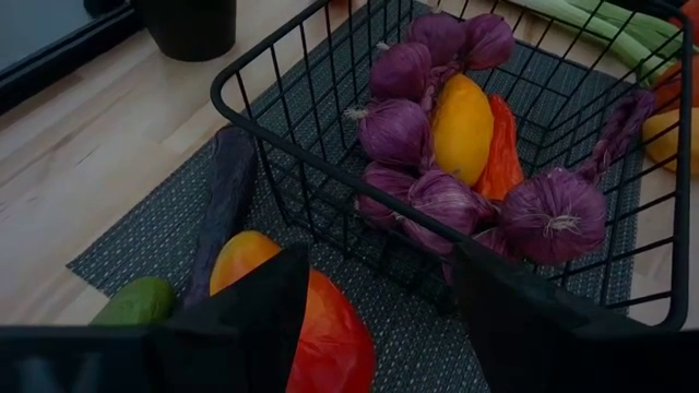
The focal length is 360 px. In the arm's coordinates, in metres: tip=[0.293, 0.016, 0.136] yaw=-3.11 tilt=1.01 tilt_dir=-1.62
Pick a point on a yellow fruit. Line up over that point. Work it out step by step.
Yellow fruit: at (462, 118)
Going straight down, the gripper lands at: (350, 341)
Error right in the image ~ 0.084 m
Error up in the image ~ 0.161 m
Image right, in the arm's axes = (cos(yaw), sin(yaw)) = (cos(-3.11), sin(-3.11)) = (-1.000, -0.032)
Image up, in the arm's axes = (-sin(yaw), cos(yaw)) = (0.032, -1.000)
Move = error right * image right + error up * image up = 0.084 * (-1.000, -0.032) + 0.161 * (0.032, -1.000) = (-0.079, -0.164) m
Goal = tip + move = (0.293, 0.016) + (-0.079, -0.164) = (0.214, -0.148) m
Distance to move = sqrt((-0.079)**2 + (-0.164)**2) = 0.182 m
Lined up to begin with (within 0.02 m)? 0.182 >= 0.02, so no
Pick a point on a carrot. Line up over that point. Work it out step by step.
Carrot: at (500, 176)
Going straight down, the gripper lands at: (350, 341)
Error right in the image ~ 0.117 m
Error up in the image ~ 0.128 m
Image right, in the arm's axes = (cos(yaw), sin(yaw)) = (cos(-3.11), sin(-3.11)) = (-1.000, -0.032)
Image up, in the arm's axes = (-sin(yaw), cos(yaw)) = (0.032, -1.000)
Move = error right * image right + error up * image up = 0.117 * (-1.000, -0.032) + 0.128 * (0.032, -1.000) = (-0.113, -0.132) m
Goal = tip + move = (0.293, 0.016) + (-0.113, -0.132) = (0.180, -0.116) m
Distance to move = sqrt((-0.113)**2 + (-0.132)**2) = 0.174 m
Lined up to begin with (within 0.02 m)? 0.174 >= 0.02, so no
